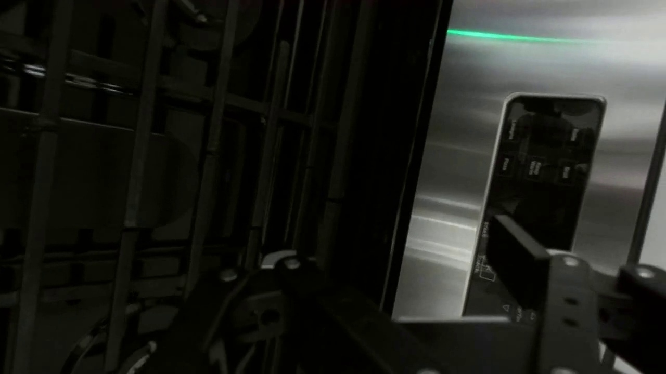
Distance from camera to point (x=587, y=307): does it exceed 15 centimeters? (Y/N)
N
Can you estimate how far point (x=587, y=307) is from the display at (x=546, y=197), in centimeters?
Estimated: 22.7 centimeters.
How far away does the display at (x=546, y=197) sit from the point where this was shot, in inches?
Roughly 11.6 inches from the viewpoint.
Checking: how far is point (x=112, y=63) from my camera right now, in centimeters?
Close to 24.0 centimeters.
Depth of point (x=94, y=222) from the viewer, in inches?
It's about 10.5 inches away.
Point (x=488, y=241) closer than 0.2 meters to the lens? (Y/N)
Y
